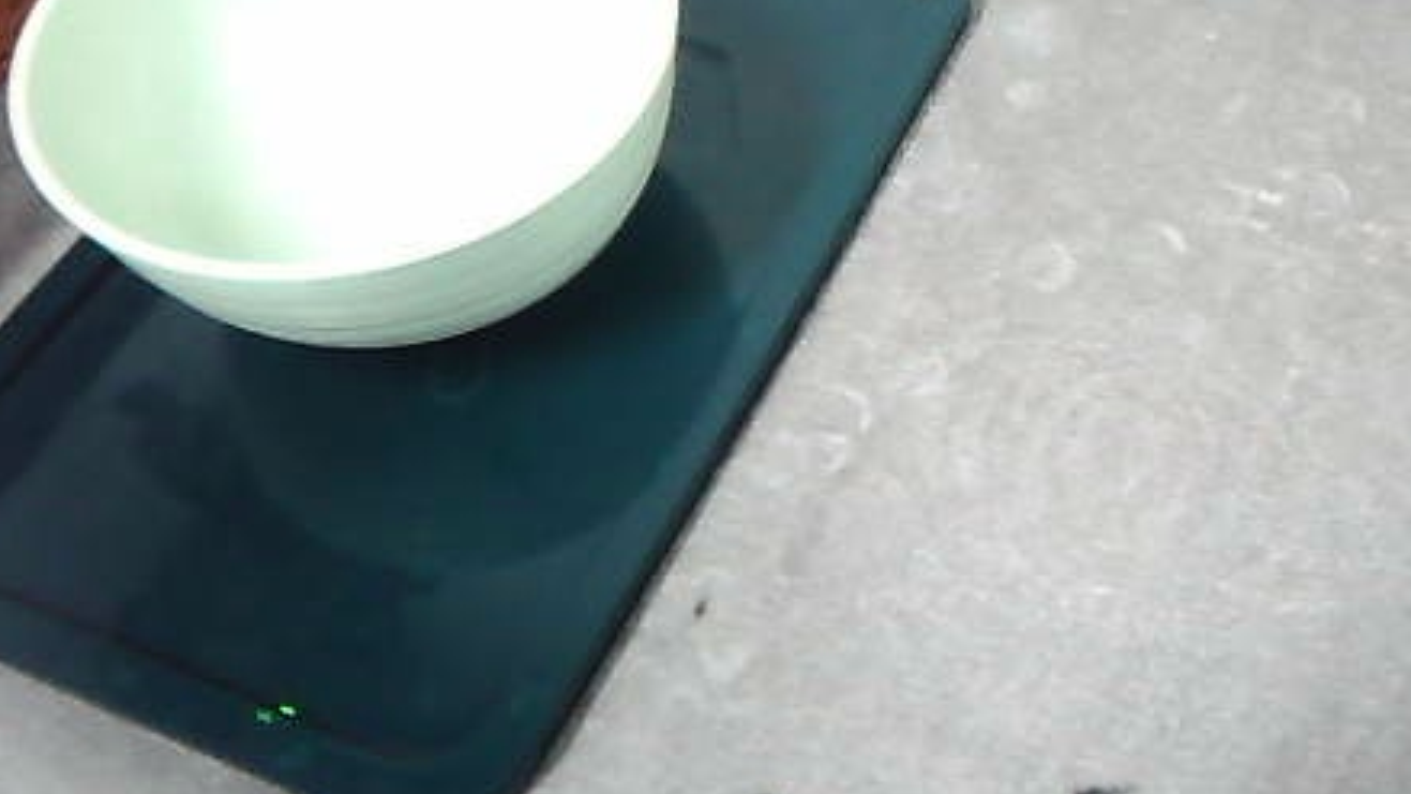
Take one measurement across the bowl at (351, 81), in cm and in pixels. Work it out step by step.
Actual size ≈ 13.1 cm
Edges: (11, 81), (670, 81)
Size in pixels = 670 - 11 = 659 px
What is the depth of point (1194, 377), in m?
0.329
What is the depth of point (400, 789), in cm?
27.1
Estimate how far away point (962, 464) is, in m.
0.317
